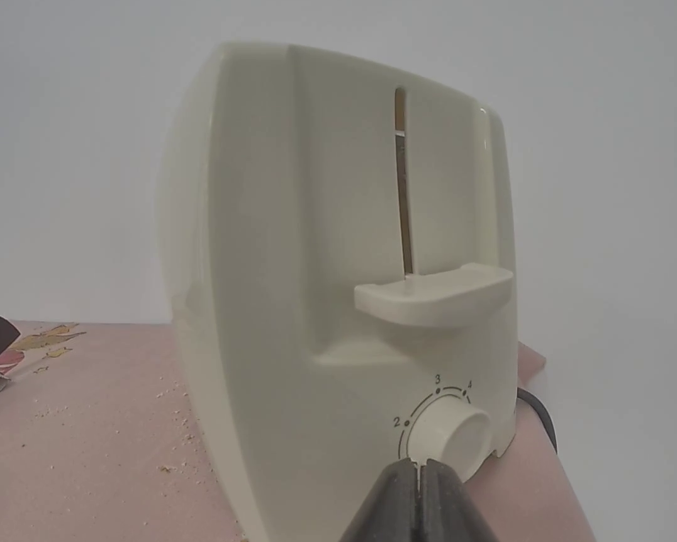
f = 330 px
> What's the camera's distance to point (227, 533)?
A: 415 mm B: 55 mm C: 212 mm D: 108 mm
D: 108 mm
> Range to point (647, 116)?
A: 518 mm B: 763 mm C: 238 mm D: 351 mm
C: 238 mm
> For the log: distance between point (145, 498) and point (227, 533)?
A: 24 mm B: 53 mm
B: 53 mm
